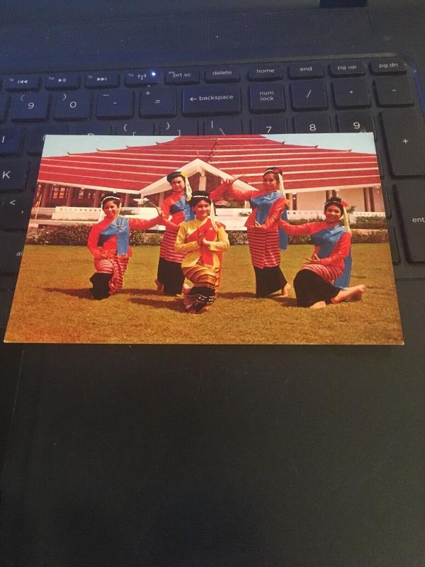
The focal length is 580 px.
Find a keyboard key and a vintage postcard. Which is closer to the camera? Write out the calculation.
Keyboard key: at (212, 100), depth ≈ 25.9 cm
Vintage postcard: at (206, 244), depth ≈ 23.5 cm
Compare the depths: 23.5 < 25.9
Answer: vintage postcard
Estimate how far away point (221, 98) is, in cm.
26.0
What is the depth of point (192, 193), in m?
0.244
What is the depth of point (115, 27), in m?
0.284
